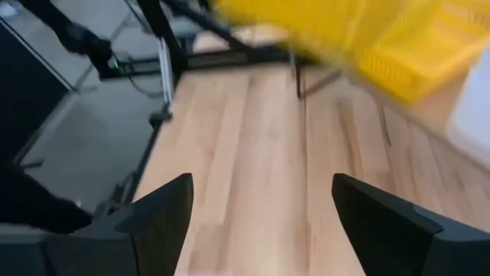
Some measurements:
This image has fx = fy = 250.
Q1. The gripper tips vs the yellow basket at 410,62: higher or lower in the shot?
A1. lower

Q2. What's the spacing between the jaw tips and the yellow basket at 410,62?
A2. approx 25.7 cm

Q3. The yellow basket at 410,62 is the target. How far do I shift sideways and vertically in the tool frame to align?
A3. 17.3 cm to the right; 4.1 cm up

